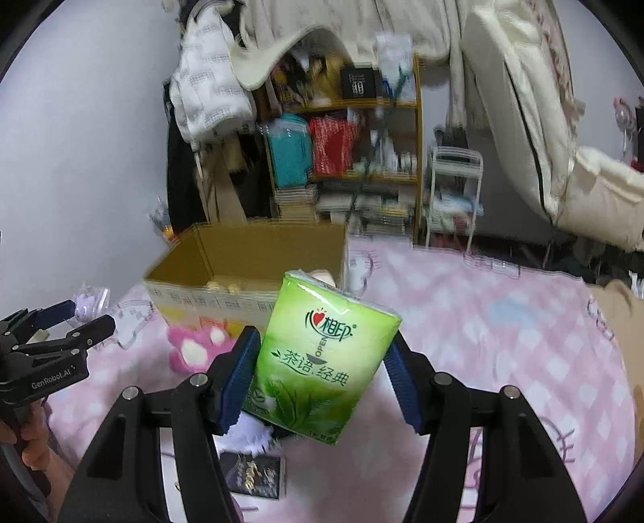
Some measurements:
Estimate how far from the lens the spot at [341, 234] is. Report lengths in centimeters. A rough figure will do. 33 cm
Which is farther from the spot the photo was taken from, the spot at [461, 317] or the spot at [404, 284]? The spot at [404, 284]
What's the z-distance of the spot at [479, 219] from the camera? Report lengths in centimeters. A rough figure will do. 117 cm
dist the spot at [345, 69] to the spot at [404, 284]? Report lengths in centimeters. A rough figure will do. 94 cm
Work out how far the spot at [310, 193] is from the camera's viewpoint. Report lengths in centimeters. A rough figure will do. 111 cm
